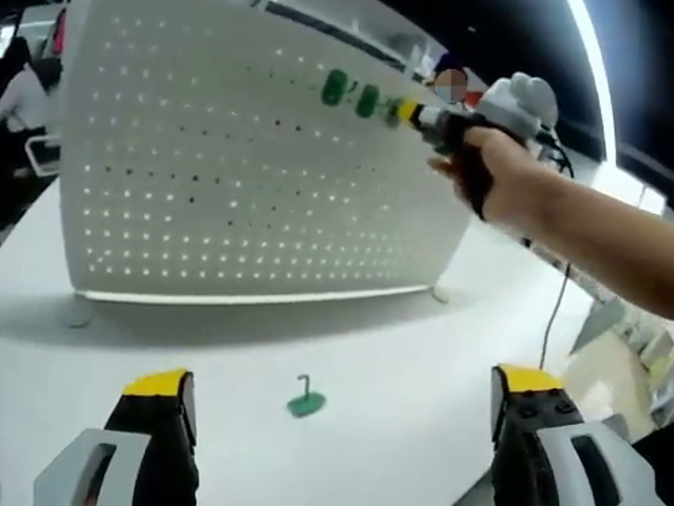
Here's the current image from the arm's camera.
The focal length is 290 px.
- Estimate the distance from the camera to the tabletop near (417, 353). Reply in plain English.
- From the viewpoint of this photo, the tabletop near (417, 353) is 441 millimeters away.
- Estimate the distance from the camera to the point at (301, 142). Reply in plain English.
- From the viewpoint of this photo, the point at (301, 142) is 318 millimeters away.
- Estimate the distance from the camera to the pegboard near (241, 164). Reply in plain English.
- From the viewpoint of this photo, the pegboard near (241, 164) is 299 millimeters away.
